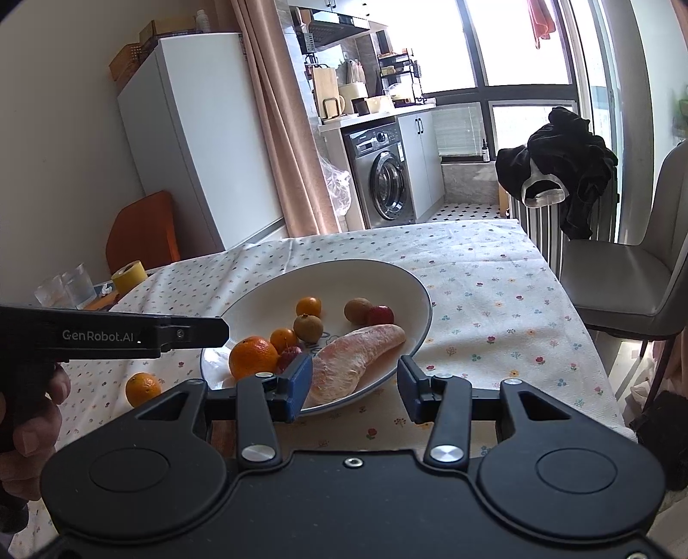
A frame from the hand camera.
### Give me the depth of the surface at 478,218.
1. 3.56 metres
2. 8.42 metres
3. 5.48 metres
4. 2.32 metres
4. 2.32 metres

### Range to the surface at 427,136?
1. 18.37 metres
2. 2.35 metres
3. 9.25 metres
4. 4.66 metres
2. 2.35 metres

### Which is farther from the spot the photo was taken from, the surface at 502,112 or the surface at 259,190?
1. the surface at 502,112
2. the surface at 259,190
1. the surface at 502,112

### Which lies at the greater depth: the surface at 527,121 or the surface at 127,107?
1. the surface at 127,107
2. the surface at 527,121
2. the surface at 527,121

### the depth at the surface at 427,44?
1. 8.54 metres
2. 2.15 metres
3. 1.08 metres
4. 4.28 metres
2. 2.15 metres

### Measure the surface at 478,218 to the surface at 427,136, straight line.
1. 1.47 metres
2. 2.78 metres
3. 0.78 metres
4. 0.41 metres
3. 0.78 metres

